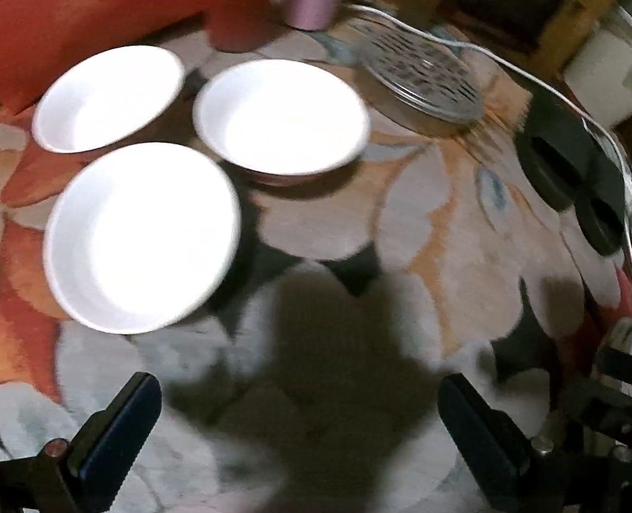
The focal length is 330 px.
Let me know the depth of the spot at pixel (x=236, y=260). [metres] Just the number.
0.208

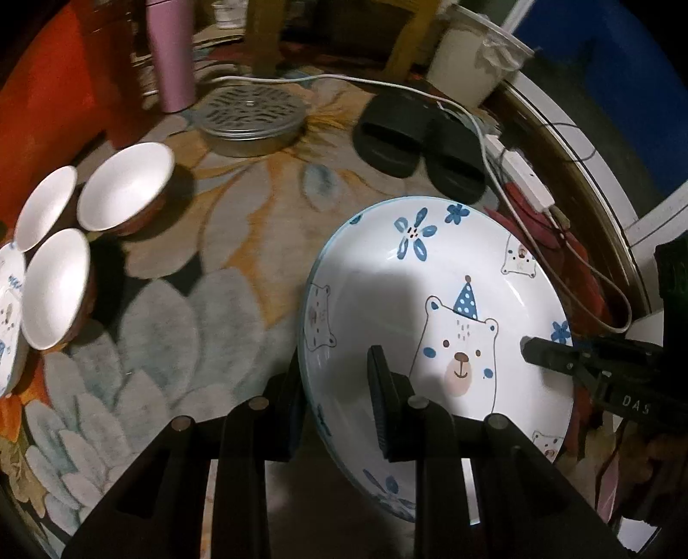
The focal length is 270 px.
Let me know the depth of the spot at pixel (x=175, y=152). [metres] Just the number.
0.248

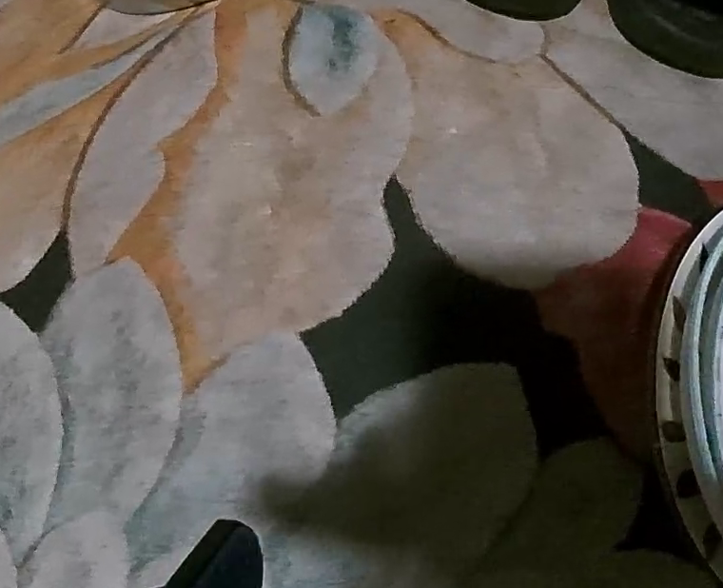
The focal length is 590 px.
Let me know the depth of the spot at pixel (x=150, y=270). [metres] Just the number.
0.230

